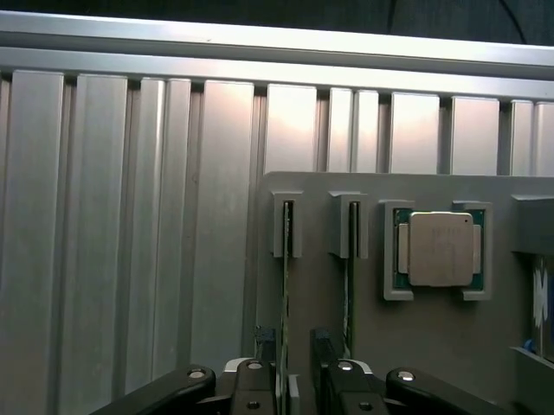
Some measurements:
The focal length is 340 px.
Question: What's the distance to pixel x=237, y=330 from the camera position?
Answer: 21.1 cm

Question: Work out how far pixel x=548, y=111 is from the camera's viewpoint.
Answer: 22.2 cm

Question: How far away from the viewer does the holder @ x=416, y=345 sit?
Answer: 20.7 cm

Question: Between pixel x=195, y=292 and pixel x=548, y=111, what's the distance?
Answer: 25.7 cm

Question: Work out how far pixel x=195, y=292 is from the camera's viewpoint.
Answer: 21.1 cm

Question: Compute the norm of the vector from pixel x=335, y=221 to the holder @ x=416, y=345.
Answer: 9.3 cm

